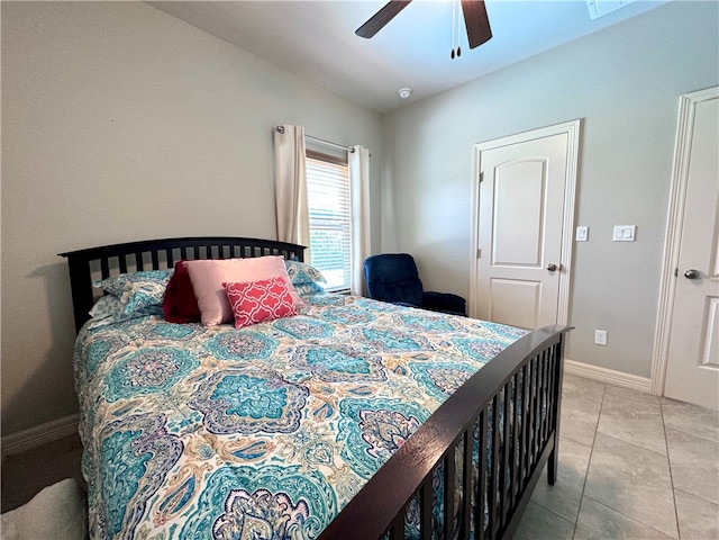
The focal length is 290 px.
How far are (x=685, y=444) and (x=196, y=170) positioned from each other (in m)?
3.55

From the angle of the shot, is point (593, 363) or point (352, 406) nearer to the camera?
point (352, 406)

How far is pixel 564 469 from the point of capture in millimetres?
1519

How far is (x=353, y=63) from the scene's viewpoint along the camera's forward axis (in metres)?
2.54

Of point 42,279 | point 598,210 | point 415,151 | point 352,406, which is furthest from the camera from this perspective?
point 415,151

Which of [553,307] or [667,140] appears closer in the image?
[667,140]

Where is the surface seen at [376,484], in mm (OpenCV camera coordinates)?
(29, 352, 485)

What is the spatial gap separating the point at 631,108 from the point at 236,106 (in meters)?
2.98

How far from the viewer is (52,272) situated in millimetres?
1737

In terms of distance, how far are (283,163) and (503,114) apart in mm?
2058

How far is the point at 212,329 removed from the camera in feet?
5.05

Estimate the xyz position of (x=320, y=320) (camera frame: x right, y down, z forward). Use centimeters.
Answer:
(-22, 29, 170)

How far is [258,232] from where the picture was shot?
2605mm

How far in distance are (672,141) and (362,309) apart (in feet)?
7.82

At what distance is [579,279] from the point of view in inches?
95.7

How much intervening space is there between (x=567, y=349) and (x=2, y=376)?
389 centimetres

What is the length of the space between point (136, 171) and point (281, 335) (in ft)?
5.15

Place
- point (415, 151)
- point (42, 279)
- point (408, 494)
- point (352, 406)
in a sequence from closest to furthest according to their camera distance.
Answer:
point (408, 494) < point (352, 406) < point (42, 279) < point (415, 151)

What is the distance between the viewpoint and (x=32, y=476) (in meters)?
1.50

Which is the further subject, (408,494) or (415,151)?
(415,151)

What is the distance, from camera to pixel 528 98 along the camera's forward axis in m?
2.56

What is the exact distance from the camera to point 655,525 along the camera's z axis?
1.20 metres

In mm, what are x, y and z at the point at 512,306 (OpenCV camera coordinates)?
(1468, 350, 2820)
